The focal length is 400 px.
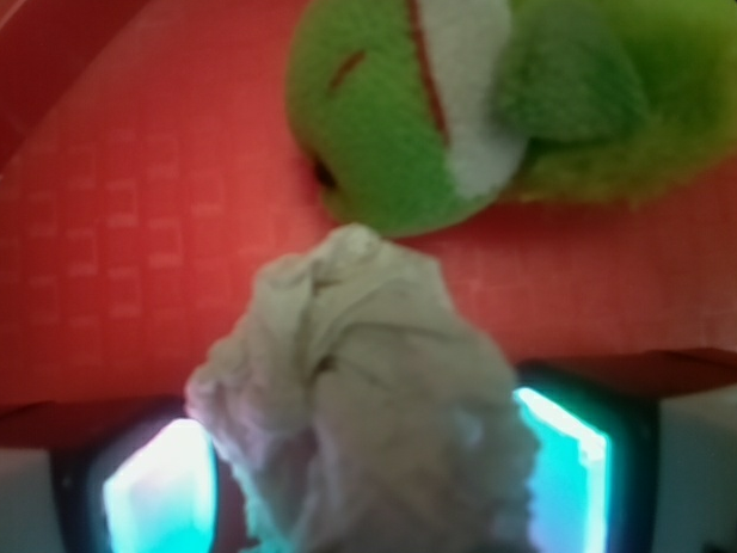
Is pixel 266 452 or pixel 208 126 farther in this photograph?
pixel 208 126

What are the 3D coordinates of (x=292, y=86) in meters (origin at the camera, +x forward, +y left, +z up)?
(0.042, 0.008, 0.021)

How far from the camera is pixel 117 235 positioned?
0.065 metres

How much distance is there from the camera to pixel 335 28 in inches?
1.47

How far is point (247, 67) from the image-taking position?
6.8cm

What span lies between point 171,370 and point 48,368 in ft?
0.074

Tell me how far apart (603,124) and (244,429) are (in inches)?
1.84

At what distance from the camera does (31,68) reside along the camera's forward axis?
0.200 ft

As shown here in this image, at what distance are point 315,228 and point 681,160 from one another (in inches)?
1.94

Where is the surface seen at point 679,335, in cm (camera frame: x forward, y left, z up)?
(6.7, -5.5, -1.0)

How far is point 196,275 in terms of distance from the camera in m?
0.065

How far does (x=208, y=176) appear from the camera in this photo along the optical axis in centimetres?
6.6

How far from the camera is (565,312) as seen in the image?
0.067 meters

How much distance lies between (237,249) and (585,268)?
59 millimetres

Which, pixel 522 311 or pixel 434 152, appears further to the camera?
pixel 522 311

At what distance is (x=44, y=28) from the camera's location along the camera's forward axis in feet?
0.194

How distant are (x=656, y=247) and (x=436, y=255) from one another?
0.040m

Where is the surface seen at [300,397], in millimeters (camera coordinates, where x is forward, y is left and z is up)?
(39, 7, -12)

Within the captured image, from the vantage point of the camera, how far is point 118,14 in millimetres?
66

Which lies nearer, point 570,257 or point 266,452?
point 266,452

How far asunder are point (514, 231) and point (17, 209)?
0.088 m
